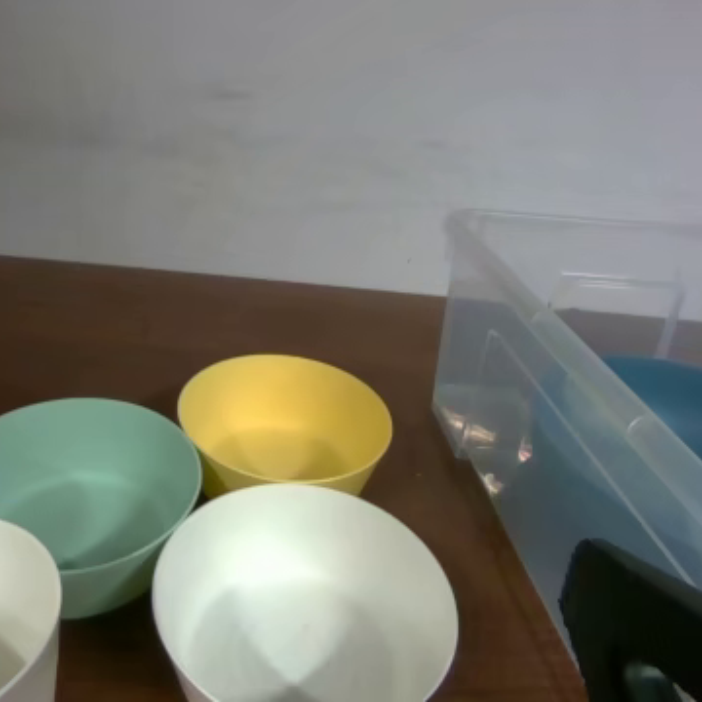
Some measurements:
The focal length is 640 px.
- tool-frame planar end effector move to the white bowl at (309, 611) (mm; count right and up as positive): +19, -160
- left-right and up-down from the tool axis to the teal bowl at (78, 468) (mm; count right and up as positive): -105, -139
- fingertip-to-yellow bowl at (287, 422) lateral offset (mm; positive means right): +12
